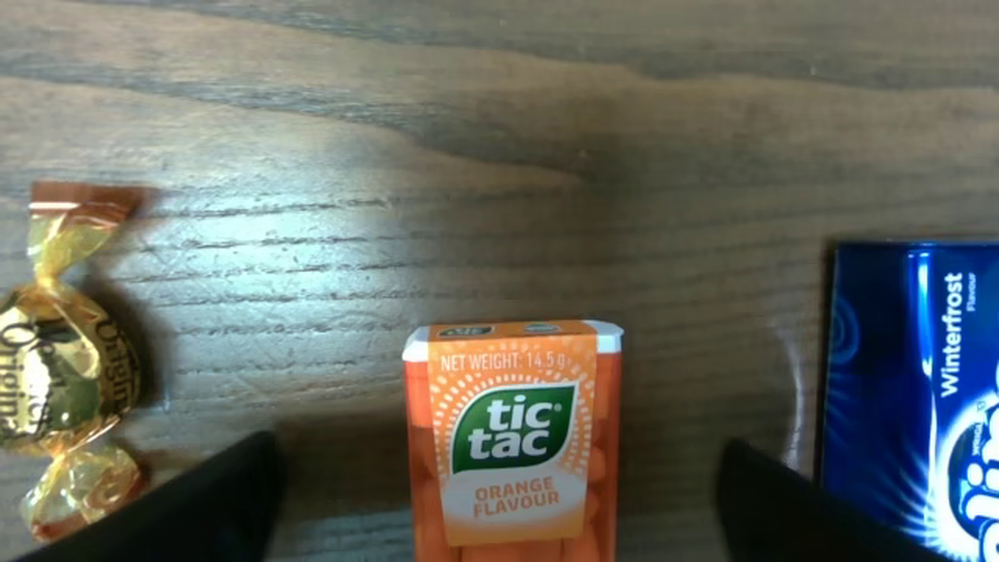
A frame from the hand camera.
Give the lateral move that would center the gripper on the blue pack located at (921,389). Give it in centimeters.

right: 7.6

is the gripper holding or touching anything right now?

No, the fingers are open with a clear gap on both sides of the orange Tic Tac box.

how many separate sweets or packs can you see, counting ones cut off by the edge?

Three

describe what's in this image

A wooden surface with a gold-wrapped candy on the left, an orange flavour Tic Tac box in the middle and a blue Winterfrost pack on the right, with two dark blurry gripper fingers at the bottom.

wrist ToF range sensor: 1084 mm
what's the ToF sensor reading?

The wrist ToF range sensor reads 1084 mm.

